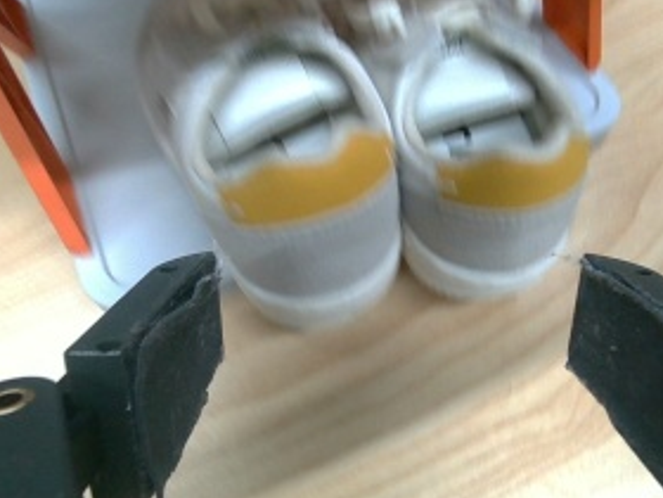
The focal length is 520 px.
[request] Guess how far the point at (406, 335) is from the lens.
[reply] 19.0 cm.
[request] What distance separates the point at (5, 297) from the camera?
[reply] 19.6 cm.
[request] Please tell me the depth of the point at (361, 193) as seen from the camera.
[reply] 14.1 cm.
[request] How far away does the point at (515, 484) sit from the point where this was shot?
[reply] 16.7 cm.
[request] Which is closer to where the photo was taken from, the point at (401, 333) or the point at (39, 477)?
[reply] The point at (39, 477).
